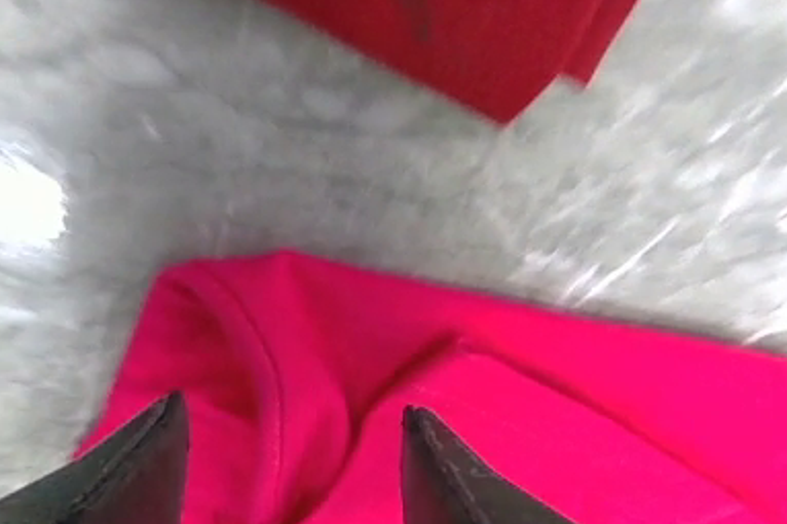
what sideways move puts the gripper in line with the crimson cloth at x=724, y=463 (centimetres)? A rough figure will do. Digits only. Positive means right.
+12
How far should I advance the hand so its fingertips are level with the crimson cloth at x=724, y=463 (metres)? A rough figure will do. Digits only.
0.04
